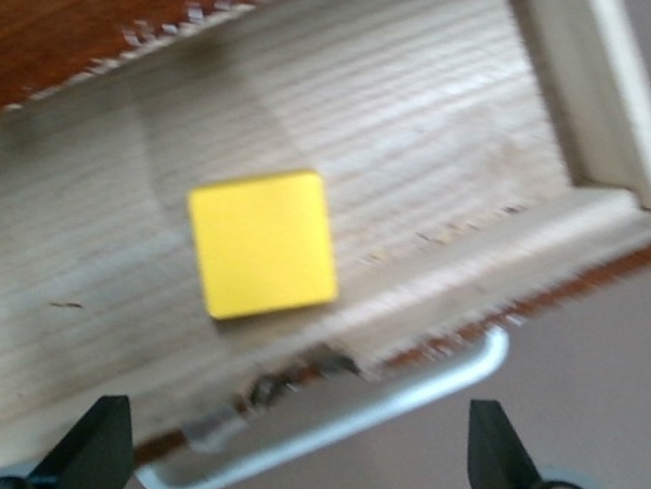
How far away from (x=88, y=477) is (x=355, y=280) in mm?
153

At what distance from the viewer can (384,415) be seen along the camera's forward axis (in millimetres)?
246

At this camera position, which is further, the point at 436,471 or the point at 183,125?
the point at 436,471

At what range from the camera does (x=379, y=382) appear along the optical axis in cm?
25.4

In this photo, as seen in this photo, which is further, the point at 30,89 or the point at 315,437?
the point at 315,437

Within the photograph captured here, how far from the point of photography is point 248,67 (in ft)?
0.820

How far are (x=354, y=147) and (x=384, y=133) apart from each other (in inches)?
0.59

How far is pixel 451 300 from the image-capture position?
0.220 m

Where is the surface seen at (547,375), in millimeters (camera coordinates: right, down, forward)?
(157, 92, 408)

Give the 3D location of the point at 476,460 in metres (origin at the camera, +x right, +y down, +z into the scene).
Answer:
(0.037, 0.053, 0.143)

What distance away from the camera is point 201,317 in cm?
26.7

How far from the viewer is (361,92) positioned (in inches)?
10.00

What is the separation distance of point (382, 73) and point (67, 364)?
19.4 centimetres

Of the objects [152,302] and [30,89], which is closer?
[30,89]

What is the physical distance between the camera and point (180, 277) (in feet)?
0.866

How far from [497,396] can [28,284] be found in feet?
1.003

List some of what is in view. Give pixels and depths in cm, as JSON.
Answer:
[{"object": "cube", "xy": [263, 245], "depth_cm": 22.0}]

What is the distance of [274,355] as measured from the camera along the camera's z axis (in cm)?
23.2
